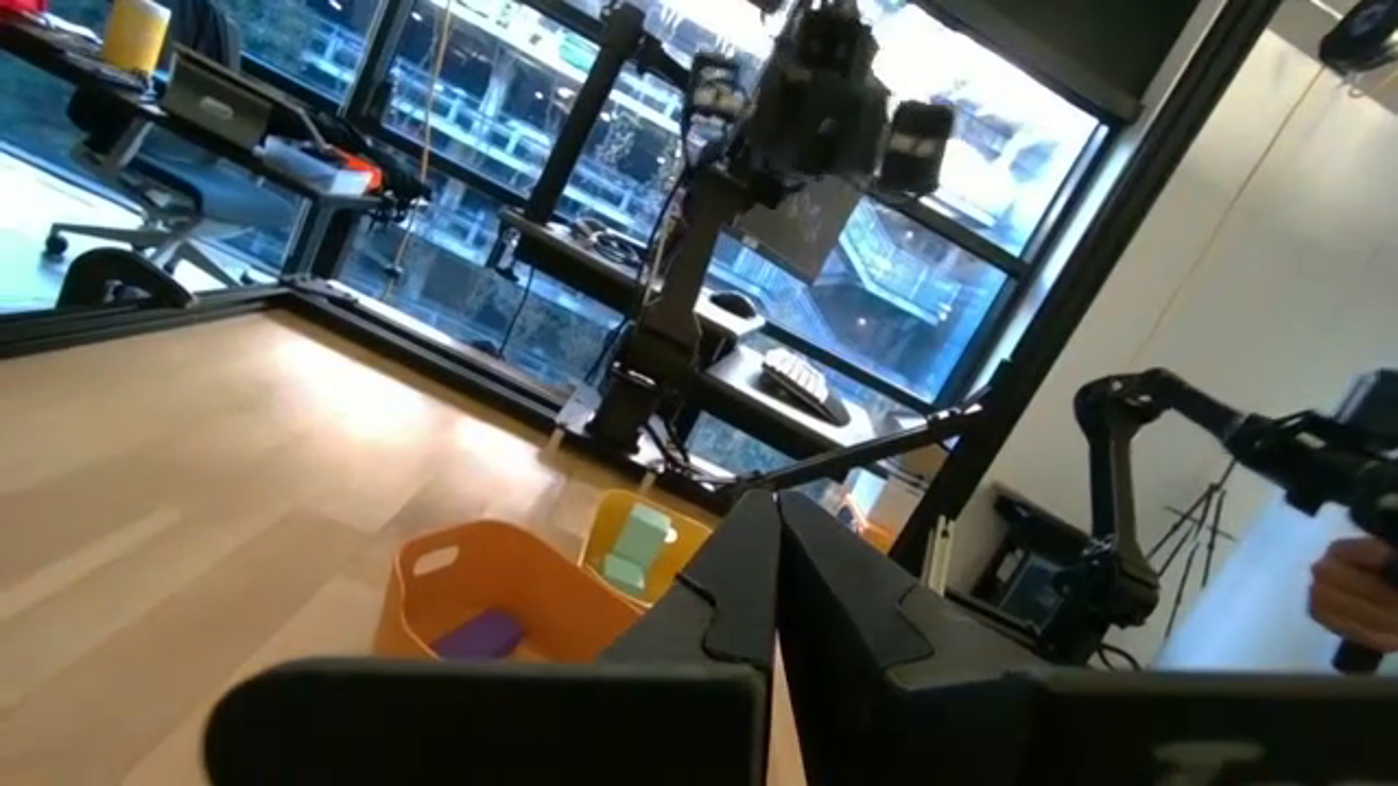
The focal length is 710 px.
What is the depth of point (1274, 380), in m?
3.007
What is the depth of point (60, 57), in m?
1.789
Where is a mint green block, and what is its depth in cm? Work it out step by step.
Pixel: (638, 546)
Edges: (631, 560), (656, 511)
Apparent size = √((656 − 631)² + (560 − 511)²) = 55 px
Actual size ≈ 3.9 cm
Distance from the camera = focal length × actual size ÷ apparent size = 710 × 3.9 ÷ 55 = 50.3 cm
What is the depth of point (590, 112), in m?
1.256
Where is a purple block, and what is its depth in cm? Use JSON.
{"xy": [488, 636], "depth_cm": 40.8}
